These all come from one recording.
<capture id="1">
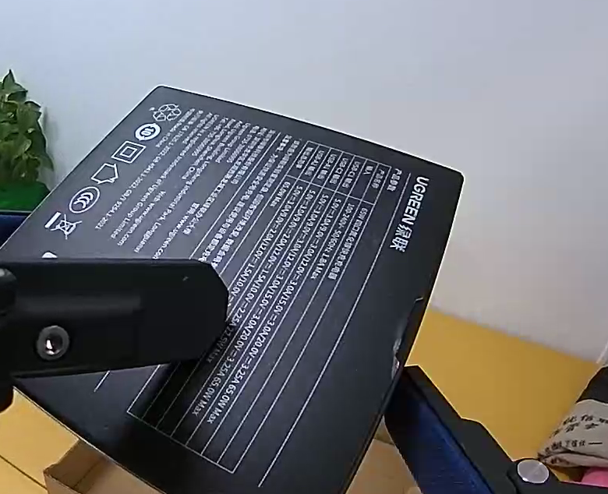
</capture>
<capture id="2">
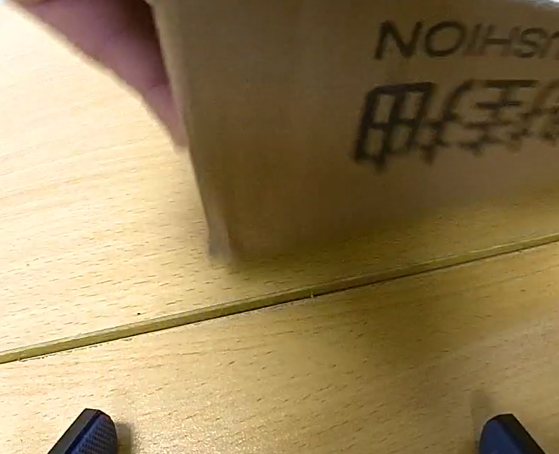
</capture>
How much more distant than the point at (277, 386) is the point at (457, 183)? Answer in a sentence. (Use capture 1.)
The camera's distance to the point at (457, 183) is greater than its distance to the point at (277, 386) by 2.8 centimetres.
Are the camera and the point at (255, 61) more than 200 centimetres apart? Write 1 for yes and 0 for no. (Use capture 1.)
0
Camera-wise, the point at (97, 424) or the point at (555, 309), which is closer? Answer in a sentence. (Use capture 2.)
Measured from the camera, the closer of the point at (97, 424) and the point at (555, 309) is the point at (97, 424).
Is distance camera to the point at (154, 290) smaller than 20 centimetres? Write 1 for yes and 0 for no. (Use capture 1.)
1
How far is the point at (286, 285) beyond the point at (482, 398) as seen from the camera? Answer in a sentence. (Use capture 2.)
The depth gap between the point at (482, 398) and the farther point at (286, 285) is 2.7 centimetres.
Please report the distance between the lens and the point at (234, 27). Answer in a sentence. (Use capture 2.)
From the look of it, the point at (234, 27) is 8.4 centimetres from the camera.
